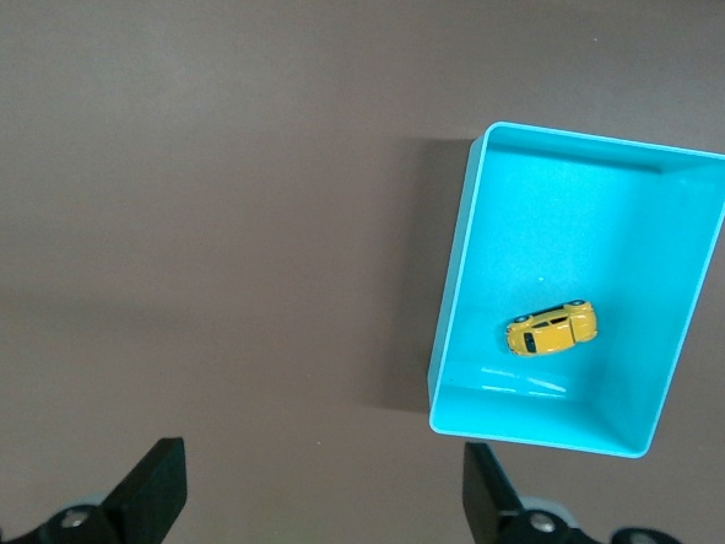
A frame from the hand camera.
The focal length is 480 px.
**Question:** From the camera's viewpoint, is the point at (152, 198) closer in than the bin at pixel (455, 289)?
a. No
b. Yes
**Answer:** a.

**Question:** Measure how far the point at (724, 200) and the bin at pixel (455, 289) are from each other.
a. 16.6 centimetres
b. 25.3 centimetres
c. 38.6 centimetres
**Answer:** b.

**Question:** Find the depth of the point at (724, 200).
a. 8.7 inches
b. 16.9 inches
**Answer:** b.

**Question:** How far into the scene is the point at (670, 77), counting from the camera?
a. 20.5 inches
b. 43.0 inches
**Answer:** a.

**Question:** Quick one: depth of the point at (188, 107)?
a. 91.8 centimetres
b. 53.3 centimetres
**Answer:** b.

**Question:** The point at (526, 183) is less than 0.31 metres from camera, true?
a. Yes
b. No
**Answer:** b.

